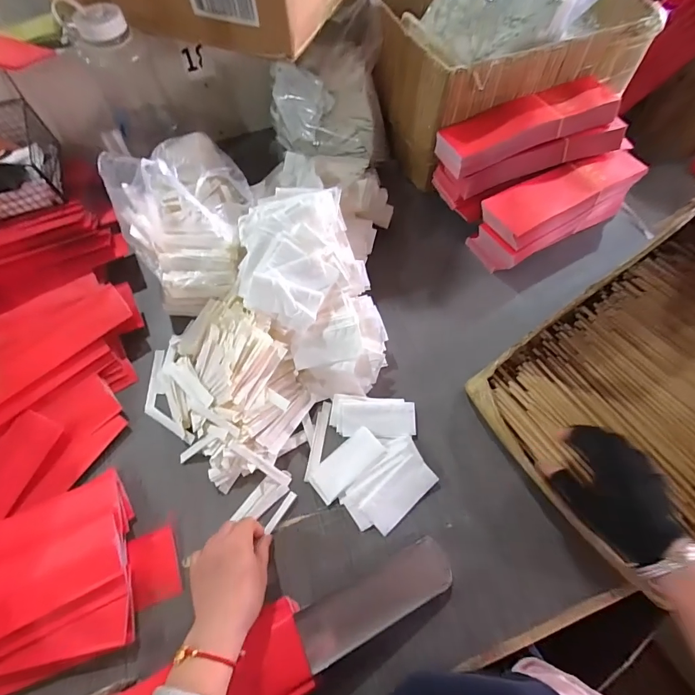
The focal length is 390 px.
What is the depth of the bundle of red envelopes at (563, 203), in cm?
63.2
